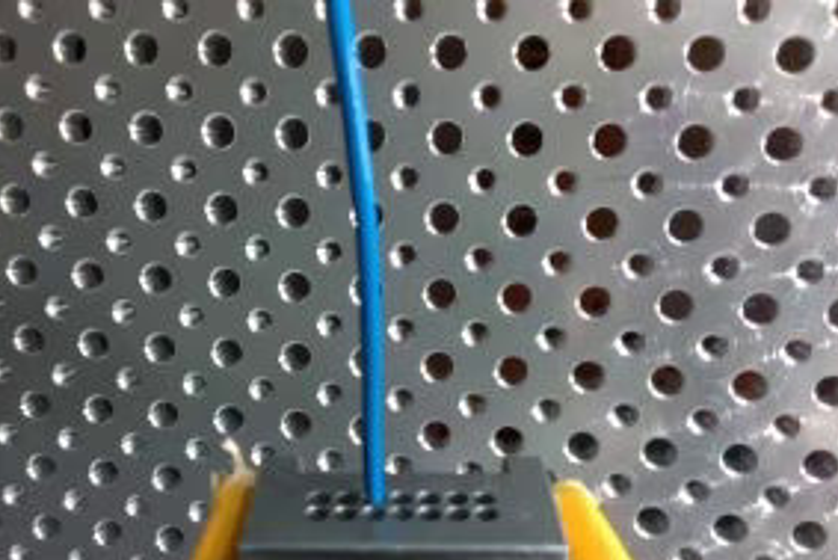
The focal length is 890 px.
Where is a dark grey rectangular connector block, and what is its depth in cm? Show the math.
Position in the image: (460, 540)
Opposite edges: (247, 528), (561, 528)
Size in pixels = 561 - 247 = 314 px
Physical size ~ 3.9 cm
Depth = focal length * physical size / size in pixels = 890 * 3.9 / 314 = 11.1 cm
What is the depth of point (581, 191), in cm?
22.5
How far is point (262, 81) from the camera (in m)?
0.23
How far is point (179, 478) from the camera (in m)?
0.27
